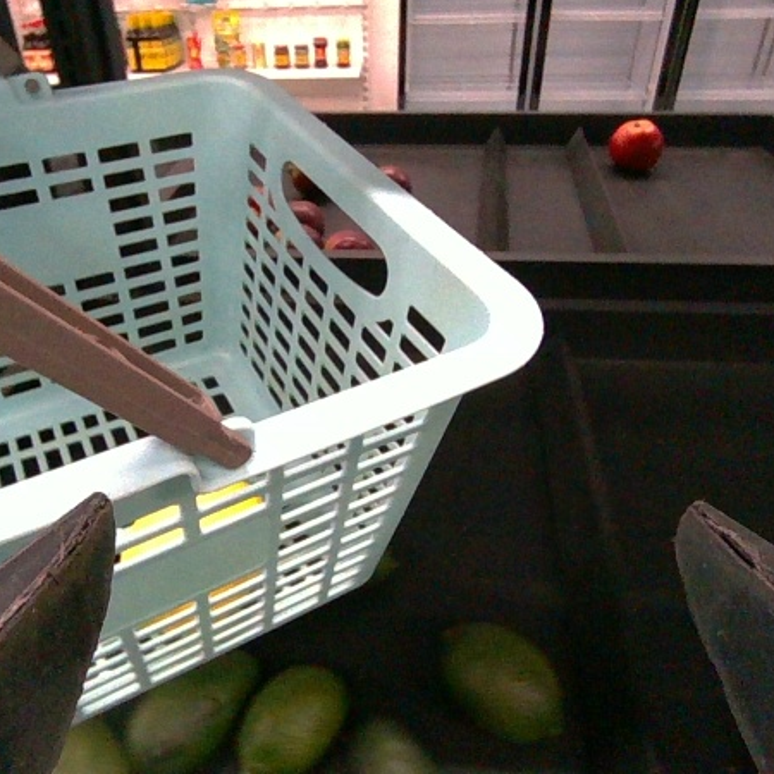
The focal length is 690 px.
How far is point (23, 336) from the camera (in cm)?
13.5
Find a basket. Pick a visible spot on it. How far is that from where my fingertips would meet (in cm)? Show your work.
Where the fingertips would meet: at (392, 523), depth ≈ 10.0 cm
Basket: at (135, 196), depth ≈ 41.5 cm
Forward = object depth - fingertip depth = 41.5 - 10.0 = 31.5 cm
Right of the fingertips ≈ -13.2 cm
Down from the fingertips ≈ -12.8 cm
Distance = √(forward² + right² + down²) = √(31.5² + (-13.2)² + (-12.8)²) = 36.5 cm
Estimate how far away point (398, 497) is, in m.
0.286
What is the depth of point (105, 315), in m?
0.433
